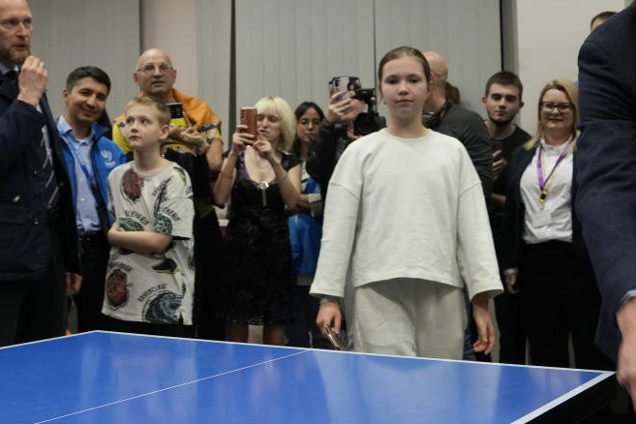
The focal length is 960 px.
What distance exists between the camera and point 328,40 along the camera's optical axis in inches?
249

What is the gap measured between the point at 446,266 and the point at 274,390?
3.75 feet

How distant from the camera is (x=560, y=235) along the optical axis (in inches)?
169

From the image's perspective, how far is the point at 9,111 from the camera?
3435 millimetres

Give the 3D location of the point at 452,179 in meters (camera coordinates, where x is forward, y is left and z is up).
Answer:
(3.24, -0.46, 0.11)

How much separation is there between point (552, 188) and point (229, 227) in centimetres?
154

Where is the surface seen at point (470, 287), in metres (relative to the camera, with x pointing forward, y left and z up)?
(3.22, -0.52, -0.26)

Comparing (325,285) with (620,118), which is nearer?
(620,118)

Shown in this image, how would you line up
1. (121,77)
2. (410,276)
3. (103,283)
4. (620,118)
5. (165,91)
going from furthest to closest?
(121,77) > (165,91) > (103,283) > (410,276) > (620,118)

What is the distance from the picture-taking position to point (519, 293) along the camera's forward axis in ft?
15.4

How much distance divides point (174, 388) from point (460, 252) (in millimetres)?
1315

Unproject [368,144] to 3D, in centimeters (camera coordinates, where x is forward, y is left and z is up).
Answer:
(328, -17, 23)

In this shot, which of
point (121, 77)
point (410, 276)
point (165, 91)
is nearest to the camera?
point (410, 276)

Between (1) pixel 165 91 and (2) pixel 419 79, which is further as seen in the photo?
(1) pixel 165 91

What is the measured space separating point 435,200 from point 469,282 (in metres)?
0.30

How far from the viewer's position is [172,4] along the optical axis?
729 centimetres

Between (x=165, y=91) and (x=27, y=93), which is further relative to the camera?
(x=165, y=91)

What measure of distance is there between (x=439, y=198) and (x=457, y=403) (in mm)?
1309

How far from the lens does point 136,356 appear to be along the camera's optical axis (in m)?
2.76

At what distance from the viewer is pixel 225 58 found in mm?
6827

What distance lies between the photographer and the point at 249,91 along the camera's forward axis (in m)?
6.72

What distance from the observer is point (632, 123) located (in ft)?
5.46

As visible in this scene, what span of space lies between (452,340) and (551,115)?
1615 mm
